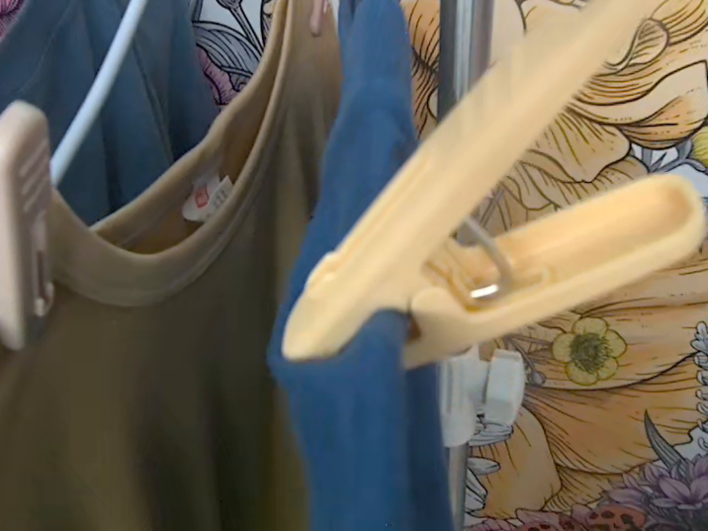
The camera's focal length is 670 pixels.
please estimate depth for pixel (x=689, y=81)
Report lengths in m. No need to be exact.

roughly 0.43 metres

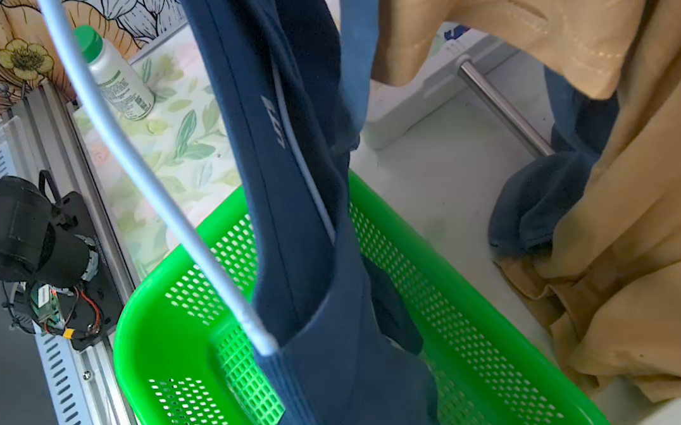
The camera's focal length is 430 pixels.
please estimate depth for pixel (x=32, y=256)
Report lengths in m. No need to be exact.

roughly 0.42 metres

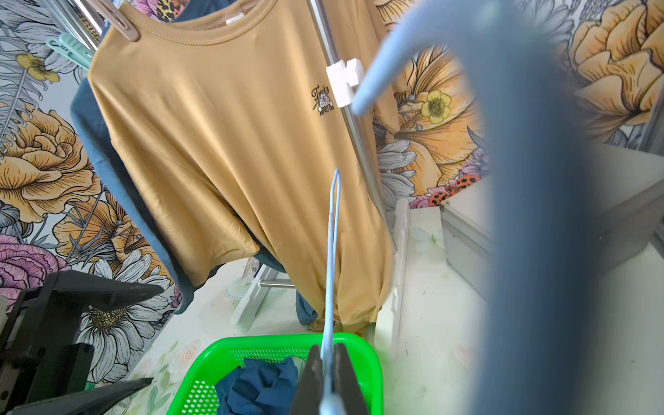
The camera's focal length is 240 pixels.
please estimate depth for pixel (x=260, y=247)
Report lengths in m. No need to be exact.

roughly 0.39 metres

